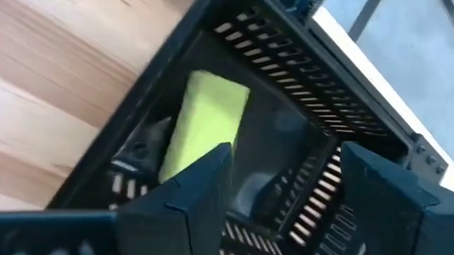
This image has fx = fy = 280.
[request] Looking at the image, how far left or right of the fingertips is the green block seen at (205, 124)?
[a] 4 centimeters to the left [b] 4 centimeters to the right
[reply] a
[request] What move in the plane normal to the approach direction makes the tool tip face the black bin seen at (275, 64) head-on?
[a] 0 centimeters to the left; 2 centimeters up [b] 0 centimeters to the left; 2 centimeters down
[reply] a
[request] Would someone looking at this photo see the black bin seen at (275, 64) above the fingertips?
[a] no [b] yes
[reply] b
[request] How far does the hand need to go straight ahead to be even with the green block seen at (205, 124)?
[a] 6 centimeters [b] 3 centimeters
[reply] b
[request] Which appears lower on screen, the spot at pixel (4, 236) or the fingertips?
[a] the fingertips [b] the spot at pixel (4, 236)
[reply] b
